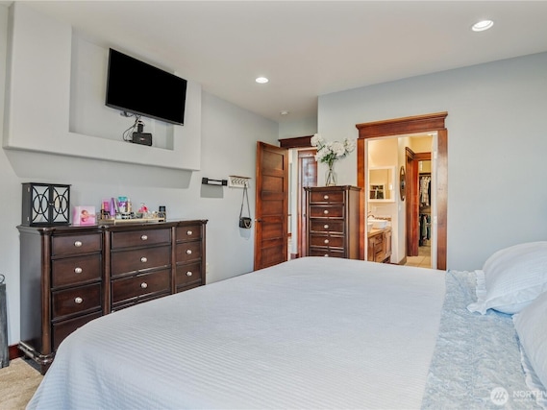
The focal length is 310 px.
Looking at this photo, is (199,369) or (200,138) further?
(200,138)

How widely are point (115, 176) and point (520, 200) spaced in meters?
4.00

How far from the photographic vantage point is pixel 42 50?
7.71ft

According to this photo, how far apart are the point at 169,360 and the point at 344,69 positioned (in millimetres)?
3315

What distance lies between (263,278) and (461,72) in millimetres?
3170

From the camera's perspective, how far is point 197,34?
263 centimetres

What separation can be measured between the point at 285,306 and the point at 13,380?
205 centimetres

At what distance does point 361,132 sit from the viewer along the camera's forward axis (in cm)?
388

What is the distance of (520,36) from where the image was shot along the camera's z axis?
2690mm

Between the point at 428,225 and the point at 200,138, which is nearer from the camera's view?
the point at 200,138

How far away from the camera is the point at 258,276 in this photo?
6.26 feet

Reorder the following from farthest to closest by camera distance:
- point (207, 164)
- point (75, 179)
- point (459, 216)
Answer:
point (207, 164) → point (459, 216) → point (75, 179)

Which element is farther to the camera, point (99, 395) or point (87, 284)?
point (87, 284)

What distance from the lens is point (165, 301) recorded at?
1407mm

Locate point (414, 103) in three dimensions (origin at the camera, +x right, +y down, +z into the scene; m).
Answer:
(1.64, -1.18, 3.56)

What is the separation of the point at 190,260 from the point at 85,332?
7.09 feet

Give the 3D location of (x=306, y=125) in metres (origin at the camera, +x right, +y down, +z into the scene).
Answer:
(0.57, -1.40, 5.36)

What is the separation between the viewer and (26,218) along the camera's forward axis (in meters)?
2.32

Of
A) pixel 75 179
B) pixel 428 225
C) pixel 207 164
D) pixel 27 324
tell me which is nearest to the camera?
pixel 27 324

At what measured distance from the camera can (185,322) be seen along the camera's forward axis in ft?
3.74

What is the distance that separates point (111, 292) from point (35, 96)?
5.36 ft

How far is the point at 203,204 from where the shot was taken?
409 centimetres

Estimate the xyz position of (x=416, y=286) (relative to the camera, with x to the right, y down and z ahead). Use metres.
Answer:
(0.79, 0.45, 1.69)
